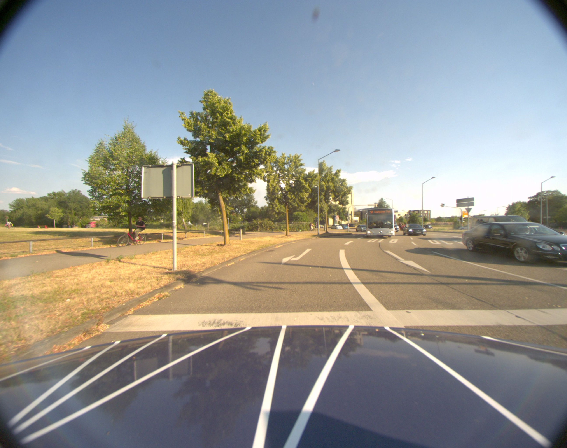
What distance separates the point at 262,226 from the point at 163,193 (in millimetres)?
33015

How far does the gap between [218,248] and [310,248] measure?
5724 millimetres

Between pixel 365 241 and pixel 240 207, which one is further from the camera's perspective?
pixel 240 207

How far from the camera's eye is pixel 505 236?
806 cm

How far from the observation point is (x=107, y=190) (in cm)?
1291

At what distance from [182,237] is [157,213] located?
3489 mm

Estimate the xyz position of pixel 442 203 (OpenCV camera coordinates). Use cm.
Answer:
(3533, -511, 4467)

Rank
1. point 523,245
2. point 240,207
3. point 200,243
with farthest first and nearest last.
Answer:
point 240,207
point 200,243
point 523,245

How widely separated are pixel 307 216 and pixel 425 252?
35.6 meters

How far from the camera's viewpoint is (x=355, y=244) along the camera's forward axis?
14436 millimetres

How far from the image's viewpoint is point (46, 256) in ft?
29.7

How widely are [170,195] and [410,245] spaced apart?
1378 cm

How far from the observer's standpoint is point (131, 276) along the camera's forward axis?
626 cm

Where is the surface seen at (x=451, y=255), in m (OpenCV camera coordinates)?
(7.72, 1.35, 9.22)

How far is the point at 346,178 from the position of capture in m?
28.0

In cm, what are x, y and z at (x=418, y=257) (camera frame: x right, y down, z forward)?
(597, 140, 888)

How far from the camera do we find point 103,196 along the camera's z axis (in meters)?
12.7

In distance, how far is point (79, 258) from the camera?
349 inches

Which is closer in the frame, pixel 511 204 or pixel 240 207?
pixel 240 207

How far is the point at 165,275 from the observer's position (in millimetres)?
6361

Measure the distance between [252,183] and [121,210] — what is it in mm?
8927

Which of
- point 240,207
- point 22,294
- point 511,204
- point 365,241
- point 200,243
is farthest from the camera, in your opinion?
point 511,204

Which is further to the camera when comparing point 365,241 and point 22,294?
point 365,241
